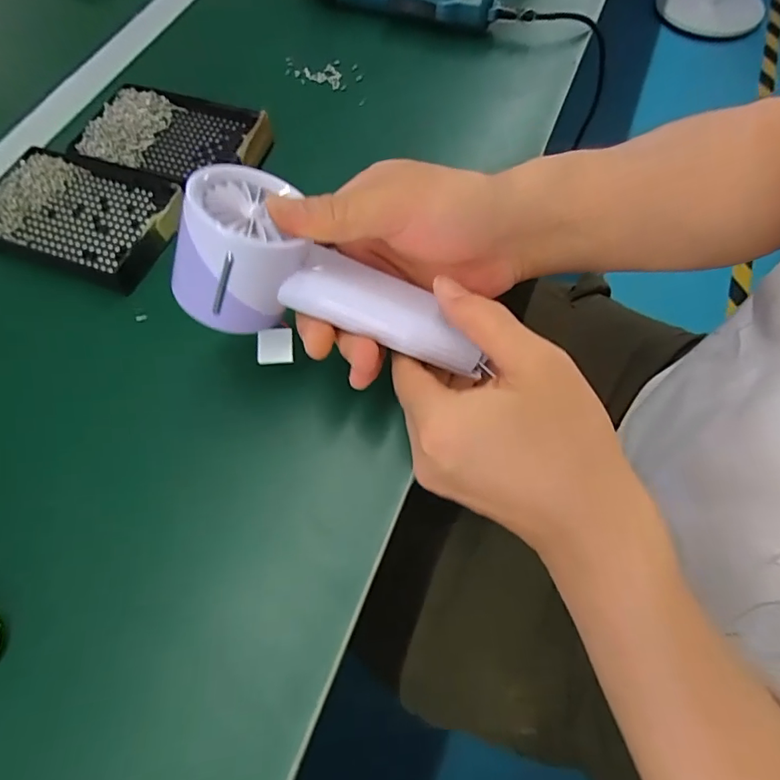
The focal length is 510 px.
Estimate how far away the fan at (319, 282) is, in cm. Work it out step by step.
Edges: (172, 294), (480, 350)
Physical size ≈ 16.5 cm
Size in the image = √((480 - 172)² + (350 - 294)²) = 313 px
Distance from the camera = focal length × physical size / size in the image = 510 × 16.5 / 313 = 26.9 cm
